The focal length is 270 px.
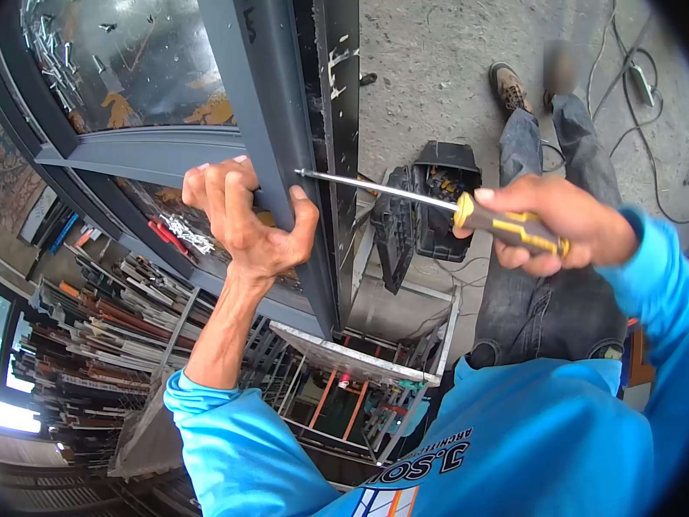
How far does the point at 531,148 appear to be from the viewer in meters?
0.525

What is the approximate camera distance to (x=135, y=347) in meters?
1.400

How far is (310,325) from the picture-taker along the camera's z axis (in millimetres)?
704

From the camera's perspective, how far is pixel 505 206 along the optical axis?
0.530ft

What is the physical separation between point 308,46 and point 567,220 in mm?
208

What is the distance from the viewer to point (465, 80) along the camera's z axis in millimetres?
660

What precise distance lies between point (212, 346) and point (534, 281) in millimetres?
487

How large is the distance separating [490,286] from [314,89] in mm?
424

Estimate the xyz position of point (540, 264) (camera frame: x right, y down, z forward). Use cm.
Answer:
(15.2, 0.6, 16.3)

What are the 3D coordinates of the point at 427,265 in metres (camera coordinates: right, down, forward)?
(0.555, 0.050, 1.719)

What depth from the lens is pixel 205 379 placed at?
0.254 meters

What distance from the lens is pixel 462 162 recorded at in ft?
2.681

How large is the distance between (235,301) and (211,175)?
13.1 cm

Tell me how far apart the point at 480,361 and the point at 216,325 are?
39.0 centimetres

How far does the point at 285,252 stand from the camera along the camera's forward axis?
202mm

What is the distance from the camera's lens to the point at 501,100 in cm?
66.3

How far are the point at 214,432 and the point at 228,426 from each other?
1.9 centimetres

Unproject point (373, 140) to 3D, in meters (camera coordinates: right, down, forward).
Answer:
(0.129, -0.502, 1.044)
